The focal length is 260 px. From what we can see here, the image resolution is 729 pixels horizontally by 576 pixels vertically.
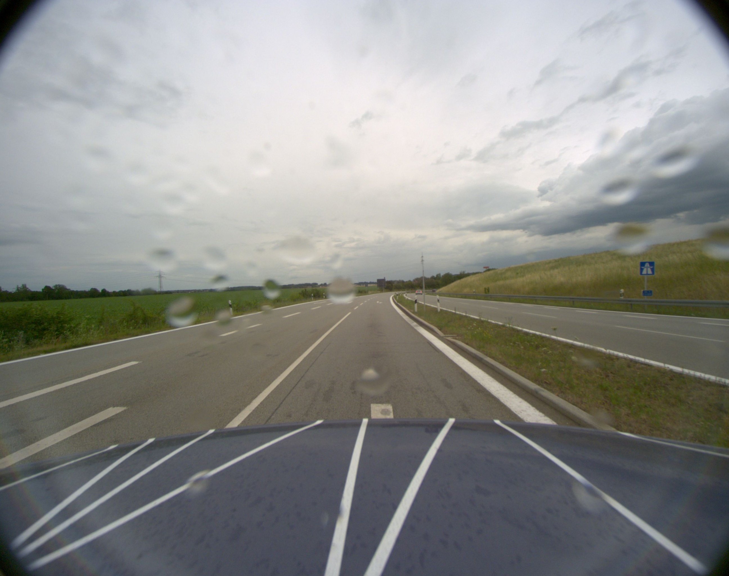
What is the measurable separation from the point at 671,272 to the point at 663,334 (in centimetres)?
2148

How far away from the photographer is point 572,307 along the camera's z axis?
18.6 metres

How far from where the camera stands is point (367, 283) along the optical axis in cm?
7628

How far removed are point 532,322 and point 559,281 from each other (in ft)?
76.7

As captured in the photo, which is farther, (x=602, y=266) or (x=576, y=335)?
(x=602, y=266)

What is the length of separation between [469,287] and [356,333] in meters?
45.8

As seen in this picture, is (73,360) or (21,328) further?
(21,328)

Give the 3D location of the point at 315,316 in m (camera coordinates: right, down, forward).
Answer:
(-3.13, 1.56, 15.80)

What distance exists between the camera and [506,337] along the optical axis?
7808 mm

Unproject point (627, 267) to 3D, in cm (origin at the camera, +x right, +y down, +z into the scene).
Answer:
(2765, -252, 2710)

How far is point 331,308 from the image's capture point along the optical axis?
2235cm

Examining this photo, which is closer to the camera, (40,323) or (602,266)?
(40,323)

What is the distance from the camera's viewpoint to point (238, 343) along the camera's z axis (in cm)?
812

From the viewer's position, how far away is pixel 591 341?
7.37m

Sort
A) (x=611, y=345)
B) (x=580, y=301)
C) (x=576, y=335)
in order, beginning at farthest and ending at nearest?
(x=580, y=301)
(x=576, y=335)
(x=611, y=345)

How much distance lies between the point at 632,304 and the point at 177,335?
2424 cm

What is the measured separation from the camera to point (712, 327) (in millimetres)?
9352

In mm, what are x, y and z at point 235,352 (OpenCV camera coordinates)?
(-3496, 1659, 6855)

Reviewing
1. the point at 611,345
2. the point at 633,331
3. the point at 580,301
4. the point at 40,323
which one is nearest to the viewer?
the point at 611,345

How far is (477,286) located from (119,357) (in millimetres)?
48408

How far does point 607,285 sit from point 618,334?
20.7m

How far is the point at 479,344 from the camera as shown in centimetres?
709

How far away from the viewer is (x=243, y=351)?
6928 millimetres
